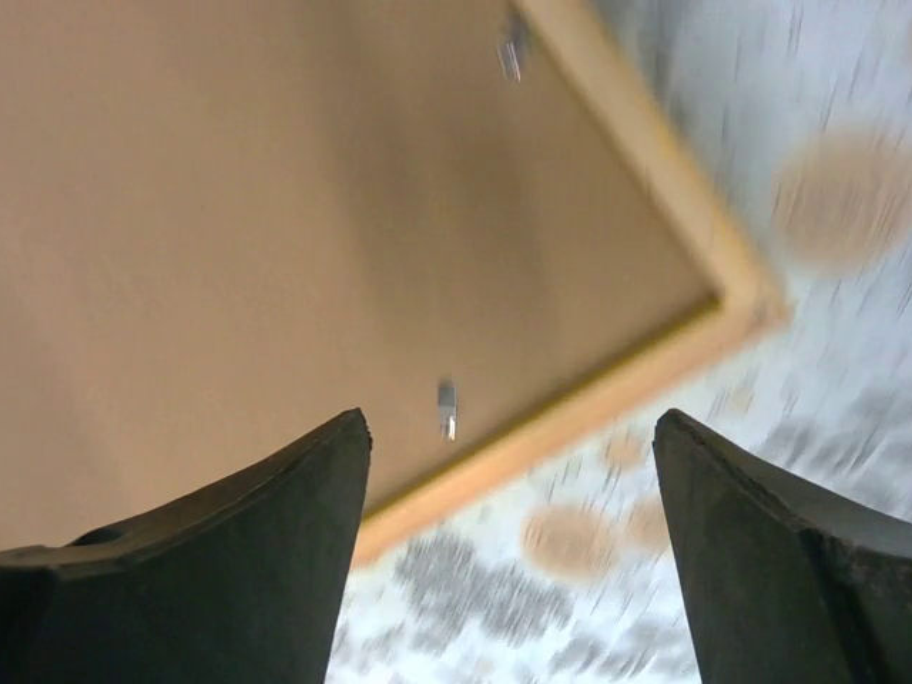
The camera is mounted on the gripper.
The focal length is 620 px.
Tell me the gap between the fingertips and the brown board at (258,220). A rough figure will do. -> Close to 152 mm.
